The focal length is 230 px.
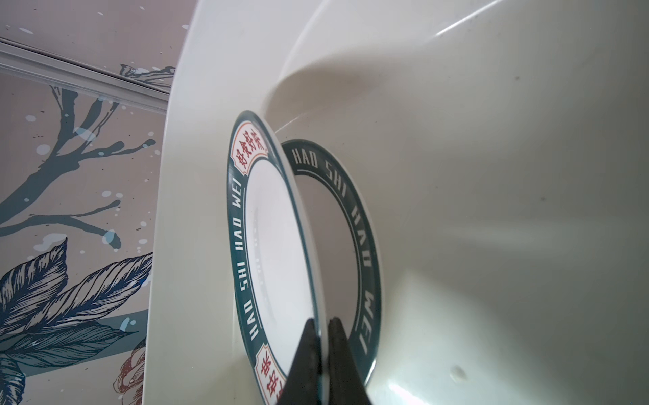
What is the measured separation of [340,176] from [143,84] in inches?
21.78

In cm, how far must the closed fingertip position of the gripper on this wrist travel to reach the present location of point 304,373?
2.9

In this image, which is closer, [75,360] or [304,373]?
[304,373]

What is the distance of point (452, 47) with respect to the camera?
3.76 inches

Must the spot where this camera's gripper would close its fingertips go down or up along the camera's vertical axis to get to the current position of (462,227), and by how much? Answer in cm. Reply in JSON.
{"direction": "up", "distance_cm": 3.9}

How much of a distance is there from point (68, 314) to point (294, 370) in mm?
666

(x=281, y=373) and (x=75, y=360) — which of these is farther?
(x=75, y=360)

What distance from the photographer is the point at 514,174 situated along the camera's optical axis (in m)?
0.082

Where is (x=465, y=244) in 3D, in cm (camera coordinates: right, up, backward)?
(5.9, -1.8, -9.4)

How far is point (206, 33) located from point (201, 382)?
277 millimetres

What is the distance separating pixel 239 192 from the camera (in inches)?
7.80

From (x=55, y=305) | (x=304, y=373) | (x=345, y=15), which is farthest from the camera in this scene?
(x=55, y=305)

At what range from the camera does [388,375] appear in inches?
4.66

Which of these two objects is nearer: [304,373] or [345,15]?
[304,373]

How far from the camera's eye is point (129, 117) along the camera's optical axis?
49.3cm

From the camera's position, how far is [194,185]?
0.747 ft

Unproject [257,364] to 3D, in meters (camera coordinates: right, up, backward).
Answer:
(-0.052, -0.122, -0.179)

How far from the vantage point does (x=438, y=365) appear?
0.329ft

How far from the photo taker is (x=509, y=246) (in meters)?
0.083

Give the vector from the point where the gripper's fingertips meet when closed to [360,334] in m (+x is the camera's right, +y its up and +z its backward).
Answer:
(0.020, -0.016, -0.024)

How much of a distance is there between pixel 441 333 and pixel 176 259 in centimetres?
23.2

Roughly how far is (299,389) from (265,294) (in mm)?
131

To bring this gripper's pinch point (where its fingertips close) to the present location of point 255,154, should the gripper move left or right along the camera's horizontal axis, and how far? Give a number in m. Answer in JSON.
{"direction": "left", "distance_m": 0.045}

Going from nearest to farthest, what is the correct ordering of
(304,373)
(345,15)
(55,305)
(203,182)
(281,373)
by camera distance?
(304,373) < (345,15) < (281,373) < (203,182) < (55,305)

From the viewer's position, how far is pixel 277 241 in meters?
0.165

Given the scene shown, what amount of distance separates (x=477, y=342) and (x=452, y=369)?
0.67 inches

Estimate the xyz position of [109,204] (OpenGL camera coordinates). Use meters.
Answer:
(-0.457, -0.010, -0.485)
